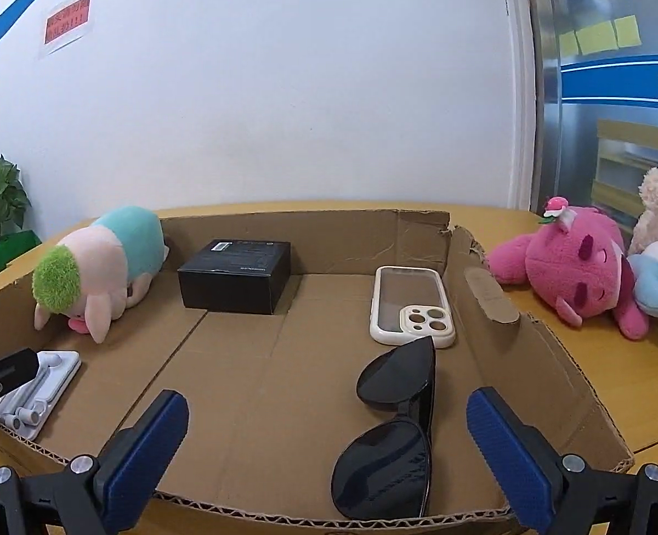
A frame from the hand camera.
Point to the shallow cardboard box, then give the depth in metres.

(325, 531), 0.076m

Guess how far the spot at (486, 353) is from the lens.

0.226m

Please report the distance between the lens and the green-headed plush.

0.271m

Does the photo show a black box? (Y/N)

Y

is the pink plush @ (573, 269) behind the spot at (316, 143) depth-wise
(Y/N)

N

